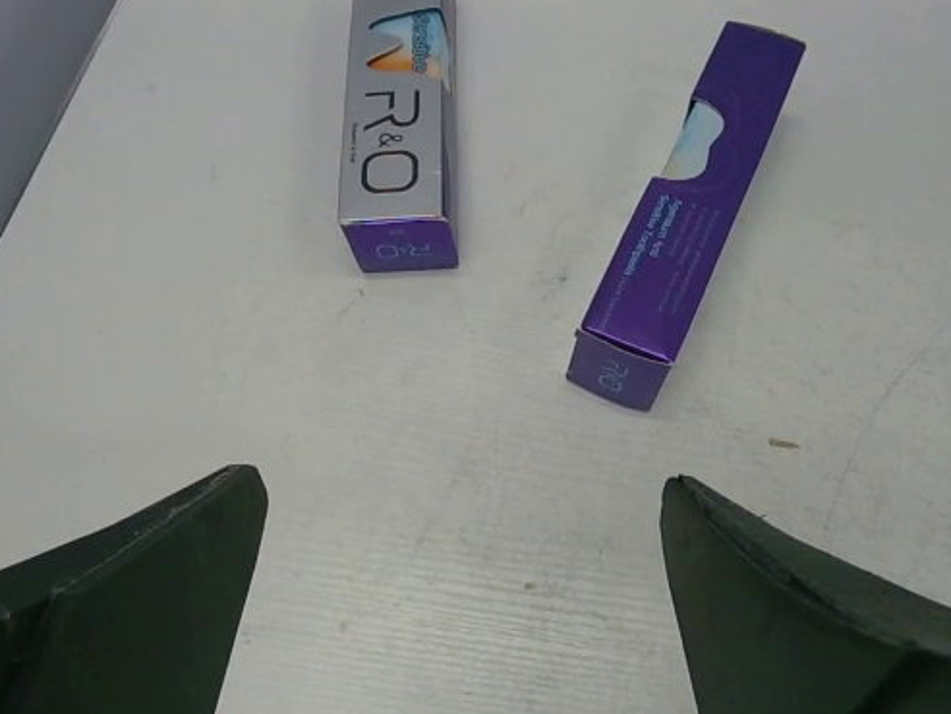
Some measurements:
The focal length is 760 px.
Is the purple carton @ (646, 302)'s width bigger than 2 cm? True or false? true
